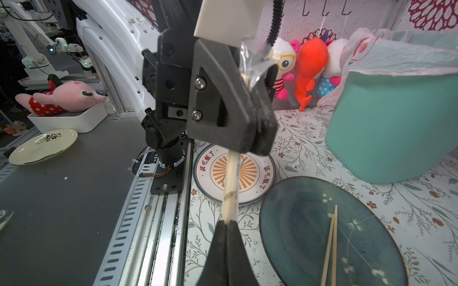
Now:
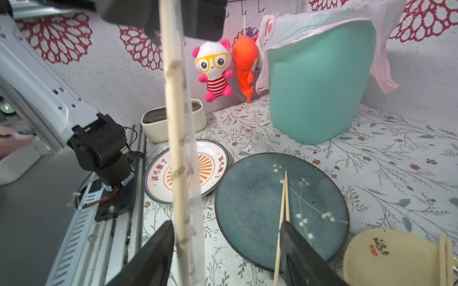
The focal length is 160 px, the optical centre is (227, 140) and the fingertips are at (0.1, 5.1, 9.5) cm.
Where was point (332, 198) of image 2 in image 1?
[389, 256]
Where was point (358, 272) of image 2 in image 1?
out of view
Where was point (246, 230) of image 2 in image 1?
[287, 254]
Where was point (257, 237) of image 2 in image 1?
[297, 267]
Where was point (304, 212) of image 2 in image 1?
[351, 259]
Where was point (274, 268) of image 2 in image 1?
out of view
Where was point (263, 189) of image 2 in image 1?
[308, 217]
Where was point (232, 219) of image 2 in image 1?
[275, 239]
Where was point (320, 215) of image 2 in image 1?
[370, 270]
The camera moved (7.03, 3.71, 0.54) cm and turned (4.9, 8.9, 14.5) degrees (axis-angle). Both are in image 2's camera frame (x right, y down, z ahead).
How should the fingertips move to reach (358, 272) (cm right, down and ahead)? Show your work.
Same point in image 1: out of view, so can't triangulate
Depth ≈ 20.0 cm
Right of the camera ≈ 16.4 cm
Down from the camera ≈ 15.5 cm
Offset = (right, down, depth) - fingertips = (16.4, 15.5, 20.0) - (0.1, 5.1, 9.5) = (16.3, 10.4, 10.5) cm
Between the fingers? no
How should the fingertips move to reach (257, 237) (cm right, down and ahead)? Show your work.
Same point in image 1: (297, 267)
Lens distortion: small
With the camera's turn undone = (297, 267) rotated by (-4.9, -8.9, -14.5) degrees = (303, 262)
Shift in x = 303 - 257 = 46 px
Pixels from centre = 303 - 227 = 76 px
Depth = (focal length × move right - pixels from centre × move ahead) / shift = (160 × 7.03 - 76 × 0.54) / 46 = (1124.8 - 41.04) / 46 = 1083.76 / 46 = 23.6 cm
Right of the camera ≈ 4.4 cm
Down from the camera ≈ 13.5 cm
Offset = (right, down, depth) - fingertips = (4.4, 13.5, 23.6) - (0.1, 5.1, 9.5) = (4.3, 8.4, 14.1) cm
Between the fingers? no
